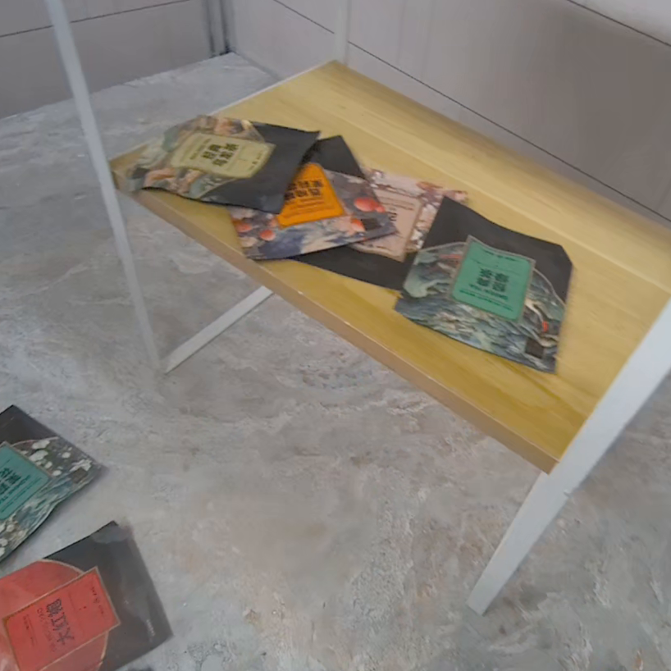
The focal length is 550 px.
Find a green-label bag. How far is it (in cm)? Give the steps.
Pixel: (493, 278)
Endpoints: (416, 253), (565, 317)
Span in pixels = sqrt((565 - 416)^2 + (317 - 253)^2) = 162 px
Real span: about 8.3 cm
Distance from the camera = focal length * real span / span in pixels = 550 * 8.3 / 162 = 28.2 cm
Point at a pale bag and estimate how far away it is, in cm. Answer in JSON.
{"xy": [403, 208], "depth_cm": 31.6}
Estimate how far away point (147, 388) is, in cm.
42.7
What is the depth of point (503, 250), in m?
0.302
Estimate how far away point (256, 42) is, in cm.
75.9
